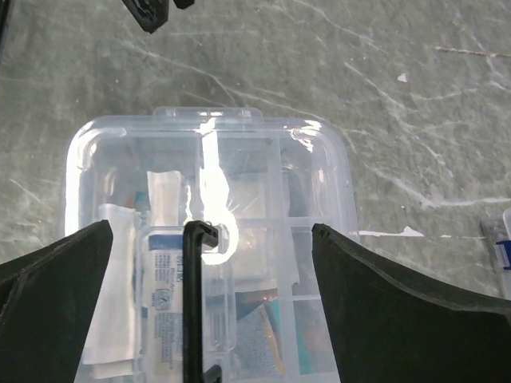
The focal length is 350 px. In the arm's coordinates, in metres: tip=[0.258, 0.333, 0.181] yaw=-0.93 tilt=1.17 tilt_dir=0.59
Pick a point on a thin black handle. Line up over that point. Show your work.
Thin black handle: at (200, 233)
Going straight down, the gripper lands at: (206, 239)
Error right in the image ≈ -0.003 m
Error up in the image ≈ 0.003 m
Image right, in the arm's axes = (cos(yaw), sin(yaw)) = (cos(-0.93), sin(-0.93)) = (0.598, -0.802)
Image up, in the arm's axes = (-sin(yaw), cos(yaw)) = (0.802, 0.598)
Move = error right × image right + error up × image up = -0.003 × (0.598, -0.802) + 0.003 × (0.802, 0.598) = (0.001, 0.004) m
New position = tip + move = (0.258, 0.333) + (0.001, 0.004) = (0.259, 0.337) m
Length of the move = √(0.001² + 0.004²) = 0.004 m
Already lined up (within 0.02 m)? 0.004 < 0.02, so yes
